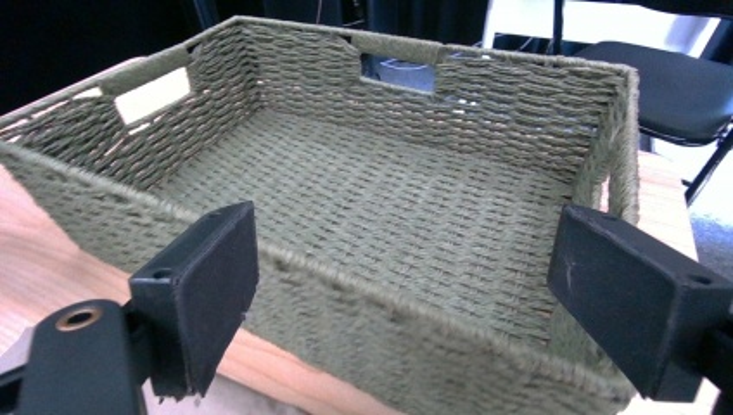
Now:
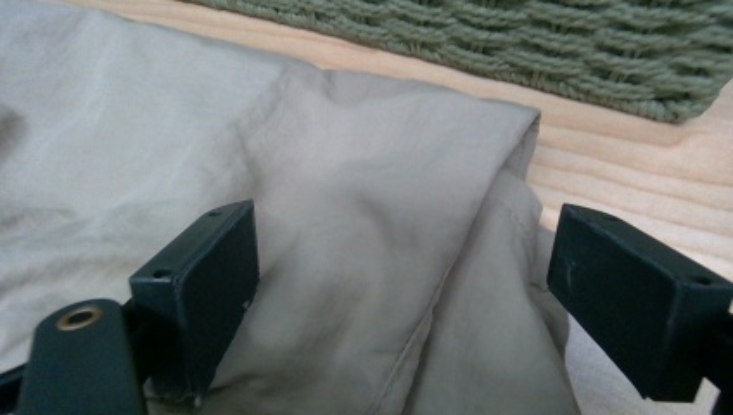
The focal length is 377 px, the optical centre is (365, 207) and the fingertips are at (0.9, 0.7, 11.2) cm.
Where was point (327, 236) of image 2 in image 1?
out of view
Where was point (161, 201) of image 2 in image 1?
out of view
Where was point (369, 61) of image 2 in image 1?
[314, 385]
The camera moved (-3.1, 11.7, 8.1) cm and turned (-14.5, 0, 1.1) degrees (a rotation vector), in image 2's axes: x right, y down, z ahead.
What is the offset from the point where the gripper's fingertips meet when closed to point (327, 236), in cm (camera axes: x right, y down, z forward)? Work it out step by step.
Same point in image 1: out of view, so can't triangulate
Estimated depth ≈ 11.3 cm
Right of the camera = (x − centre x) × depth / focal length = (327 − 365) × 11.3 / 377 = -1.1 cm
Down from the camera = (y − centre y) × depth / focal length = (236 − 207) × 11.3 / 377 = 0.9 cm
From the fingertips = (right, down, depth) − fingertips = (-1.1, 0.9, 11.3) − (0.9, 0.7, 11.2) = (-2.0, 0.2, 0.1) cm
Between the fingers? maybe
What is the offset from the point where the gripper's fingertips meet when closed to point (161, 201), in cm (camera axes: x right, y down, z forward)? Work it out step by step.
Same point in image 1: out of view, so can't triangulate
Estimated depth ≈ 12.2 cm
Right of the camera = (x − centre x) × depth / focal length = (161 − 365) × 12.2 / 377 = -6.6 cm
Down from the camera = (y − centre y) × depth / focal length = (201 − 207) × 12.2 / 377 = -0.2 cm
From the fingertips = (right, down, depth) − fingertips = (-6.6, -0.2, 12.2) − (0.9, 0.7, 11.2) = (-7.5, -0.9, 1.0) cm
Between the fingers? no
